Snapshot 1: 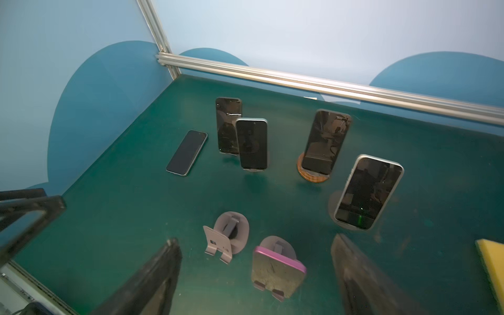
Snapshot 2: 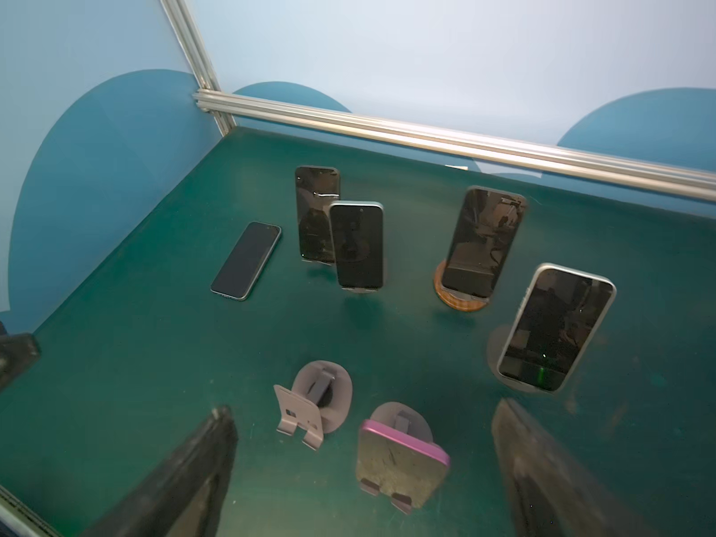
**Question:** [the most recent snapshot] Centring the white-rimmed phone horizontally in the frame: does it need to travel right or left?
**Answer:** left

